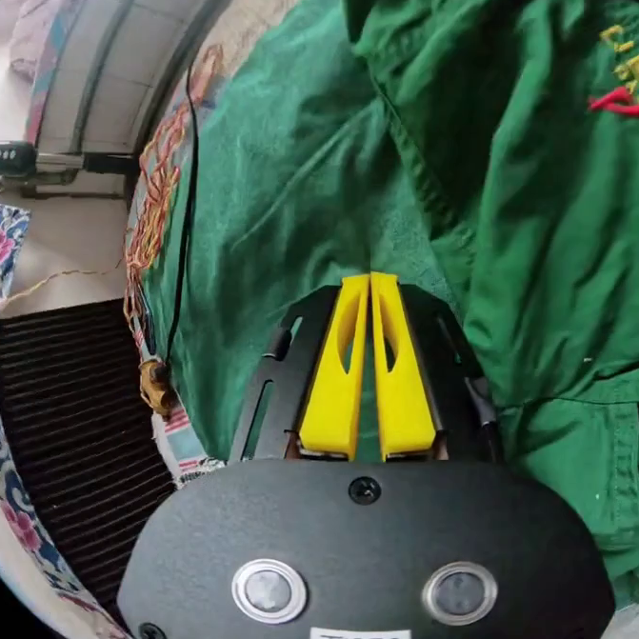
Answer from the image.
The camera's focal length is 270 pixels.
Operator: From where the camera sits, does pixel (478,474) lie nearer than pixel (152,396)? (Y/N)
Robot: Y
Operator: I'd like the distance from the camera to pixel (507,266).
Robot: 120 mm
Operator: Depth estimate for pixel (605,293), please.
Robot: 79 mm
Operator: Could you tell me how far apart pixel (478,474) and pixel (507,266) really are?
Robot: 118 mm
Operator: Which of pixel (473,128) and pixel (483,313) is at the front, depth-wise?
Robot: pixel (473,128)
Operator: What depth does the camera see pixel (406,64) at?
Robot: 100 mm
Operator: Roughly how far is pixel (605,293) from pixel (152,396) in the actual scene?
Robot: 684 mm
